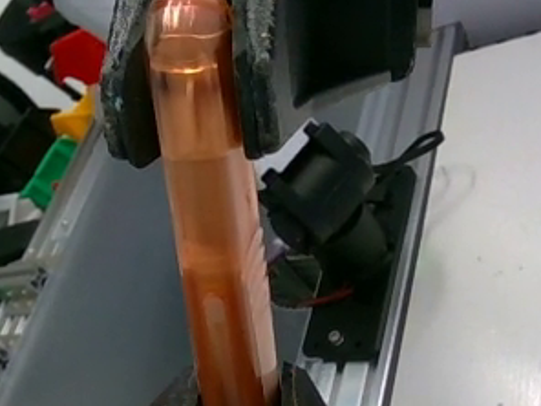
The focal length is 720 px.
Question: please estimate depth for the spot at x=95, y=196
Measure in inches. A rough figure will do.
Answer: Maybe 39 in.

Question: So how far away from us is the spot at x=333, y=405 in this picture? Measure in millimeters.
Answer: About 566 mm from the camera.

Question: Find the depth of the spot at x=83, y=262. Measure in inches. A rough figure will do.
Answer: Estimated at 35 in.

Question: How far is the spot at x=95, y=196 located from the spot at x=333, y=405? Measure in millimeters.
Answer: It comes to 531 mm.

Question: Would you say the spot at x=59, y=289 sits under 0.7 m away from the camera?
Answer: No

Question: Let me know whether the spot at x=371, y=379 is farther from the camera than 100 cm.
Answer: No

